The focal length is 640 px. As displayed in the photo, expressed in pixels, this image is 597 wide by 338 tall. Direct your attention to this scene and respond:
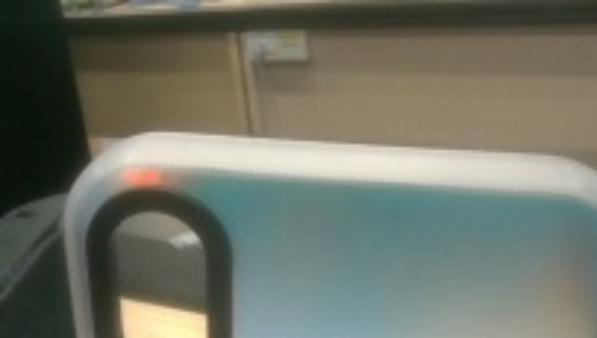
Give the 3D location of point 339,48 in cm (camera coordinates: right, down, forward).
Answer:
(10.3, -30.6, 164.4)

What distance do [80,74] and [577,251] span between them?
6.862ft

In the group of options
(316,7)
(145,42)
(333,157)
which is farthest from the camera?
(145,42)

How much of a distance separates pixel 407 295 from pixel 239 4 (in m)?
1.54

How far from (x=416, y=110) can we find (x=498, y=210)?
1.60 meters

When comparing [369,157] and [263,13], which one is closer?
[369,157]

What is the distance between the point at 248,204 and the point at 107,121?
2073mm

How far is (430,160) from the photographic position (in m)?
0.07

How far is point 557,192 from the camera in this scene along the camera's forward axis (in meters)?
0.07

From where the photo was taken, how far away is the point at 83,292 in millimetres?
71

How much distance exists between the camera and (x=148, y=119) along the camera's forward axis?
1.97 metres

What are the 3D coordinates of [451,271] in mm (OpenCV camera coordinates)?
(16, 11, 68)

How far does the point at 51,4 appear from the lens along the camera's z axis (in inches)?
52.57

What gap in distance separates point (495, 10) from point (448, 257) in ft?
4.57

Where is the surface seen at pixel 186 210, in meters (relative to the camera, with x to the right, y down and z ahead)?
(-0.012, 0.004, 0.067)

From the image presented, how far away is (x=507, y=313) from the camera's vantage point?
70 mm

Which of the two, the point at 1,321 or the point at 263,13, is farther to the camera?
the point at 263,13

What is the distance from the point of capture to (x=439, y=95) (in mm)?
1598

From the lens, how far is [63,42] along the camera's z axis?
1.36 m

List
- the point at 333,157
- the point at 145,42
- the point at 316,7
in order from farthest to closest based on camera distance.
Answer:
the point at 145,42
the point at 316,7
the point at 333,157

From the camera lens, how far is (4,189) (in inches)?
60.49

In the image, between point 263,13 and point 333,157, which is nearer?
point 333,157

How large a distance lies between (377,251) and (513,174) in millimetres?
16
